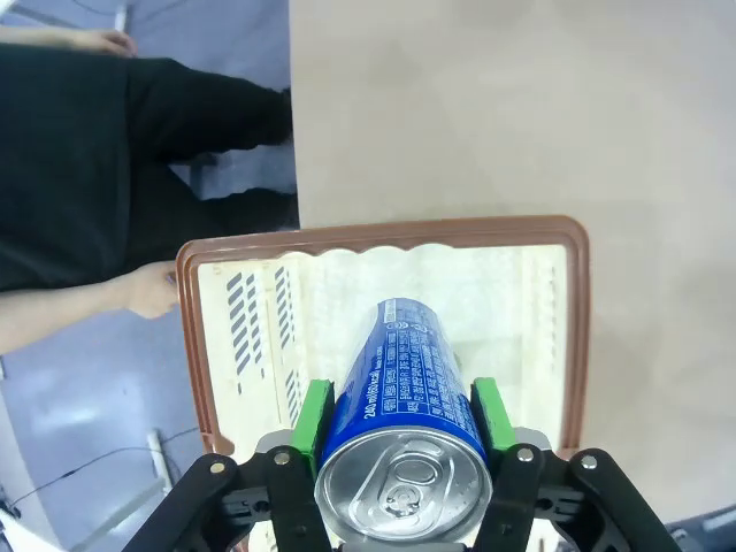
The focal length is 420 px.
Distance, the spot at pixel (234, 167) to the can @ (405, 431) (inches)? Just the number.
54.3
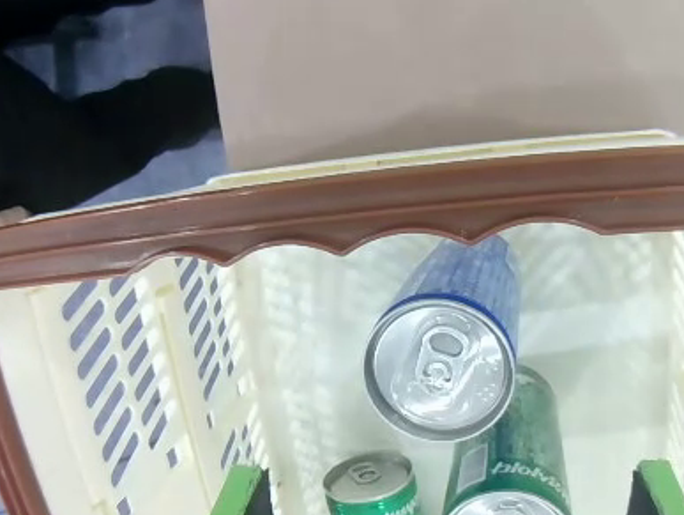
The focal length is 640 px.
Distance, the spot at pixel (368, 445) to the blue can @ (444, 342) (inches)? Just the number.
7.2
